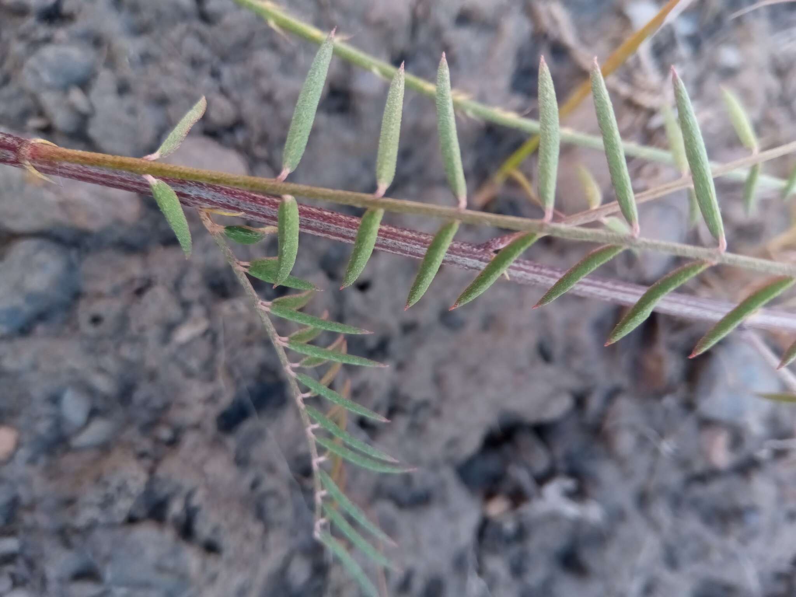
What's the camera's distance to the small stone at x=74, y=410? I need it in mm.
87

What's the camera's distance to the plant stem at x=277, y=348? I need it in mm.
72

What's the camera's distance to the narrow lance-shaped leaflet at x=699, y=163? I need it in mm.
61

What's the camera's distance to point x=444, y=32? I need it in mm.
105

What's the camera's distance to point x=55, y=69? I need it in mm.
86

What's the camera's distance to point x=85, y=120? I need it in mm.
87

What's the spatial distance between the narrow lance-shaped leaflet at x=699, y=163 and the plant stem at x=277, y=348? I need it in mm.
45

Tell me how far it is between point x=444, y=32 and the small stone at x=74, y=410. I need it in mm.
76

